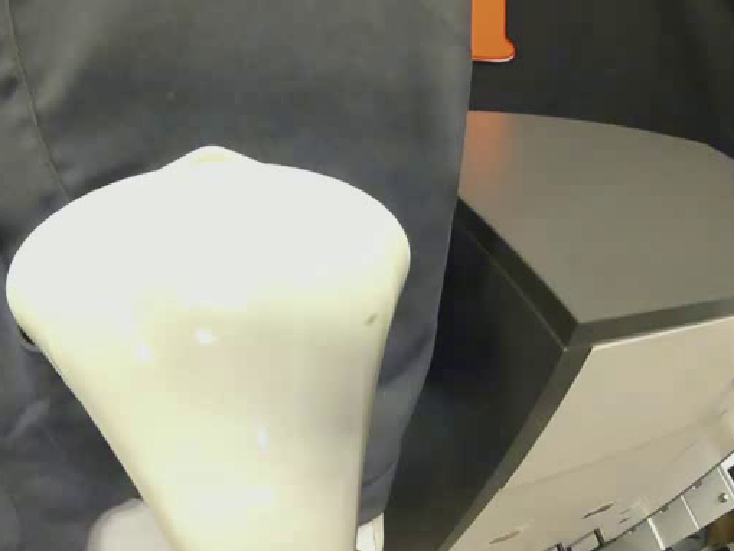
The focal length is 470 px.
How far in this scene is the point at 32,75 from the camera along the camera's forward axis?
13.1cm

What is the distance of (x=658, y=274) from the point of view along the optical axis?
0.686ft

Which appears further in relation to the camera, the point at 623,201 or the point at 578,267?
the point at 623,201

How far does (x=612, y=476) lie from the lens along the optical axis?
349 millimetres

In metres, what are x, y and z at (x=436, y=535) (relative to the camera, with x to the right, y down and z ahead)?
(0.070, 0.250, 0.338)

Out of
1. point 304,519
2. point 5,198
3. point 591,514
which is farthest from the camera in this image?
point 591,514

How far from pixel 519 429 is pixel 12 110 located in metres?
0.288

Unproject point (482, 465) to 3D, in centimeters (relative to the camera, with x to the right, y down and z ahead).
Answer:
(7.6, 12.8, 25.7)

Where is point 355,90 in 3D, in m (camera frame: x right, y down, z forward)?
(-0.001, -0.085, 0.171)

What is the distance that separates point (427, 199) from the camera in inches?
7.97

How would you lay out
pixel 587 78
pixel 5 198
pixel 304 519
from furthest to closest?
pixel 587 78
pixel 5 198
pixel 304 519

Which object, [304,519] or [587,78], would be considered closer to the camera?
[304,519]

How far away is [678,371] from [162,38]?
12.90 inches

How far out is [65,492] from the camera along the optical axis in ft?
0.661

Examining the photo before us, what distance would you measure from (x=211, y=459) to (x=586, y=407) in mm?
207

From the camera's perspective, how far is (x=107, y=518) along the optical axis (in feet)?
0.740

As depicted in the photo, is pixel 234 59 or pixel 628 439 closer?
pixel 234 59

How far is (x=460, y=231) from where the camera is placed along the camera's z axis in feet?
0.867

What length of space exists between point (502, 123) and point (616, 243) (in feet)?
0.823

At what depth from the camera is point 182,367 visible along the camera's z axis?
0.327ft

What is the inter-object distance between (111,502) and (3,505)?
0.076 metres

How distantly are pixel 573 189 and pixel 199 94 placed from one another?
0.245 meters

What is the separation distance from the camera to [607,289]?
195 millimetres
